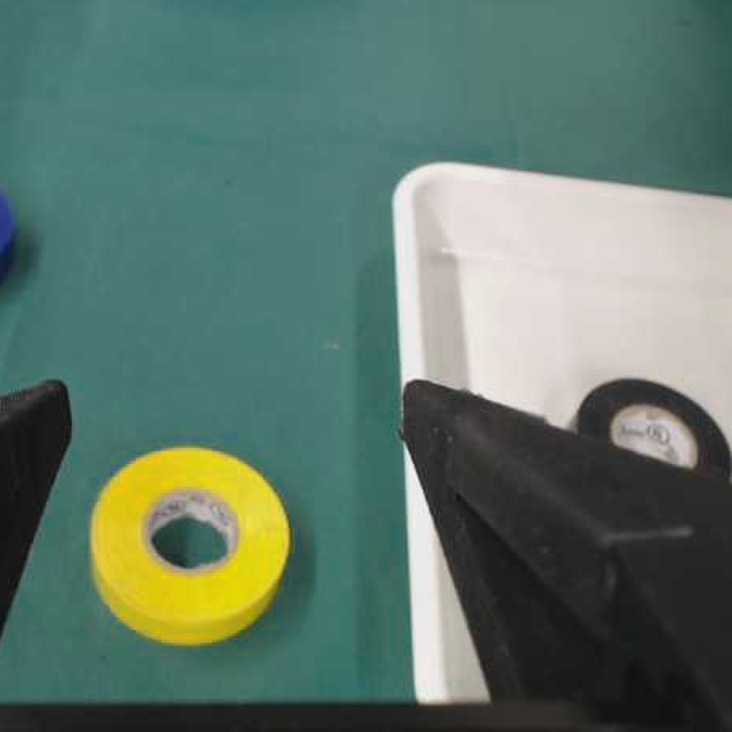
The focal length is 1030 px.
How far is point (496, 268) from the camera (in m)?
0.511
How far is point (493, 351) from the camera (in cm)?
47.6
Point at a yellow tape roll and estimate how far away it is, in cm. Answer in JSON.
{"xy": [176, 605], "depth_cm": 36.1}
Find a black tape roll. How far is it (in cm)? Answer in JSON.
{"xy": [643, 417], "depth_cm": 43.9}
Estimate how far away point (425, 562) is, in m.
0.356
